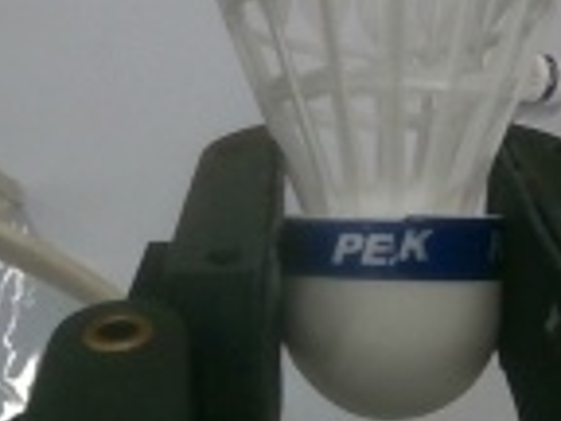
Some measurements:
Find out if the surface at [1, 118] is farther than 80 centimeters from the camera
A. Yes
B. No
B. No
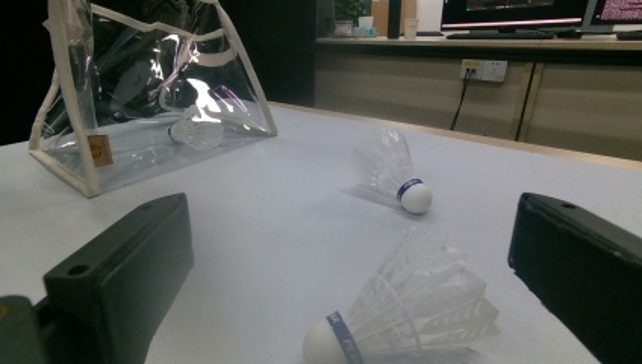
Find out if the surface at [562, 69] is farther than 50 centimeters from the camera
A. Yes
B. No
A. Yes
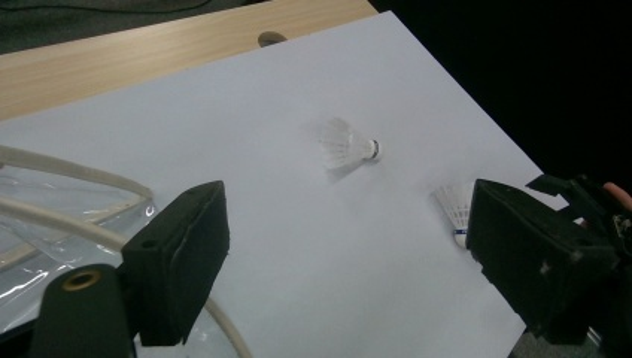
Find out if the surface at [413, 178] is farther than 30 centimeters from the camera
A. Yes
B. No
A. Yes
